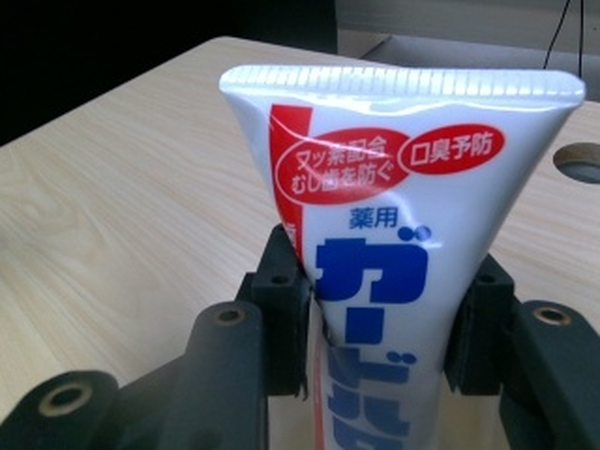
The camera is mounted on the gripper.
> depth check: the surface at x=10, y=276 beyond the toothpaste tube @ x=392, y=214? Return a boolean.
true
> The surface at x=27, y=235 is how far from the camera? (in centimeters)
approx. 36.5 cm
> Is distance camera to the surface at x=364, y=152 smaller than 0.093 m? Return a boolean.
true
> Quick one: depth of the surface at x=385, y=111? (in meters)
approx. 0.066 m
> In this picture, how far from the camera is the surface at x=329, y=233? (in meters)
approx. 0.076 m
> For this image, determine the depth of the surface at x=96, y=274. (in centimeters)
approx. 30.7 cm
